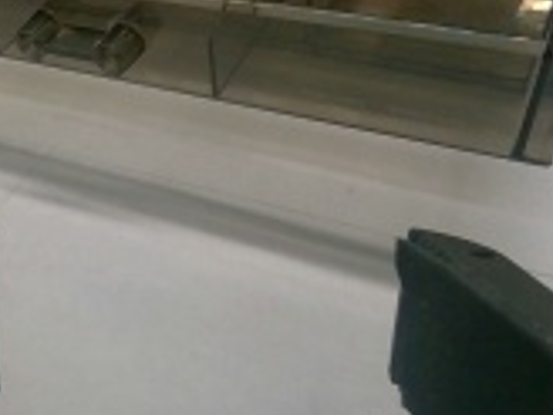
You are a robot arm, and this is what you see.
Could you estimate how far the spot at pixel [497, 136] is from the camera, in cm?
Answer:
17.3 centimeters
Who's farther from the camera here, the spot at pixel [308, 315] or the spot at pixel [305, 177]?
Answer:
The spot at pixel [305, 177]
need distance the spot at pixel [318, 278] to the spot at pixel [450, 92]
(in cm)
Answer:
5.4 centimeters
